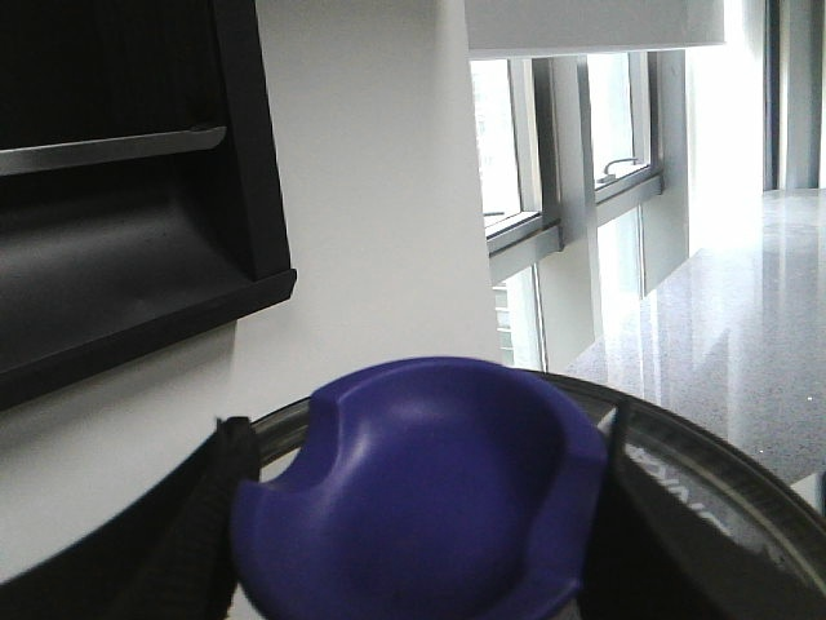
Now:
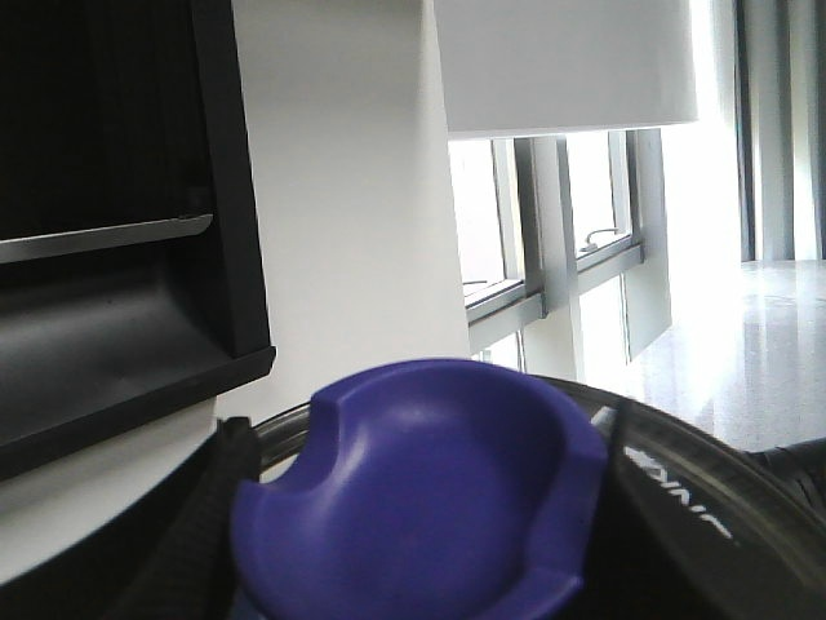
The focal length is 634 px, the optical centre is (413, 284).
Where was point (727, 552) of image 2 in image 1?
on the gripper
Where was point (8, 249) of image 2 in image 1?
[13, 160]
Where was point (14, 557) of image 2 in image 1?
[40, 480]
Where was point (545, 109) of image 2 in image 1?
[567, 26]
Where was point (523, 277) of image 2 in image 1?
[540, 208]
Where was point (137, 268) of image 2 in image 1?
[149, 185]
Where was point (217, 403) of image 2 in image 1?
[238, 328]
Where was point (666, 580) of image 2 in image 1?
on the gripper
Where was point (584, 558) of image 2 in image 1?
on the gripper
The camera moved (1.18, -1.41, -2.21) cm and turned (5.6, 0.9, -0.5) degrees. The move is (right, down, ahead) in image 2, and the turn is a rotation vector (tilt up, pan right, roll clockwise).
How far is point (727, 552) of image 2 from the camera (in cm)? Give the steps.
Match in image 1: it moves with the camera, so can't triangulate
Estimated depth: about 7.6 cm
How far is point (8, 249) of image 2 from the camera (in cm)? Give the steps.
Match in image 1: (13, 160)
Lens distortion: small
Without the rotation = (13, 160) rotated by (-5.6, -0.9, 0.5) degrees = (6, 219)
Disparity in y = 219 - 249 = -30 px
Pixels from centre = 219 - 284 = -65 px
Depth = (focal length * move down - pixels from centre * move ahead) / disparity = (634 * (-1.41) - (-65) * (-2.21)) / (-30) = (-893.94 - 143.65) / (-30) = -1037.59 / (-30) = 34.6 cm
